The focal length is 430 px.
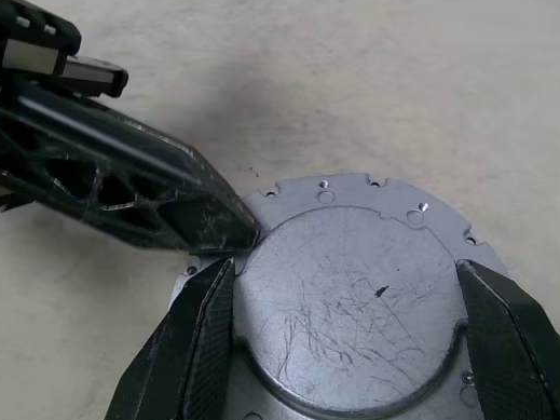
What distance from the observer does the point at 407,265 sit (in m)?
0.104

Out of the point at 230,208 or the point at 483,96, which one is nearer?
the point at 230,208

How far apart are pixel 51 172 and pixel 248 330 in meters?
0.064

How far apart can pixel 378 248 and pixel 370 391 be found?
0.035 metres

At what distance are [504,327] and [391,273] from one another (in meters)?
0.031

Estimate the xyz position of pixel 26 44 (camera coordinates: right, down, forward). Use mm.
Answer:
(-65, -42, 111)

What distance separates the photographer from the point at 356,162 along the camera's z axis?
188 mm

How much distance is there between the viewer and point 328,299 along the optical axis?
10.1 cm

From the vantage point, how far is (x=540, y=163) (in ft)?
0.590

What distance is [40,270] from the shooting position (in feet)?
0.485

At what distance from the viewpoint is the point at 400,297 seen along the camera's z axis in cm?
10.0

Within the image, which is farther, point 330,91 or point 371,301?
point 330,91

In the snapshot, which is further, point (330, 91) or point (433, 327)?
point (330, 91)

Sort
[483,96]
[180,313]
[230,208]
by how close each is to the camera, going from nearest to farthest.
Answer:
[180,313]
[230,208]
[483,96]

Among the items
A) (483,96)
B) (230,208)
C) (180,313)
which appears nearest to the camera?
(180,313)

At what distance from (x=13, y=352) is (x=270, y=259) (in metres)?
0.091

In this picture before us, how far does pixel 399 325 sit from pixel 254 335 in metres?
0.033

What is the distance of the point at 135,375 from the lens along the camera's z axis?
2.75 inches

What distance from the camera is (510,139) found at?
0.190 m

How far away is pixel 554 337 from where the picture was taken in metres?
0.070

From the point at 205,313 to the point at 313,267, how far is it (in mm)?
33

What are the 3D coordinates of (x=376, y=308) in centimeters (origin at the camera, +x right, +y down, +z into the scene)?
(2.3, 2.3, 9.9)

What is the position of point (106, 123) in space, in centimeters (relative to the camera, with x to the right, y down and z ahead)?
(-4.2, -2.1, 10.3)
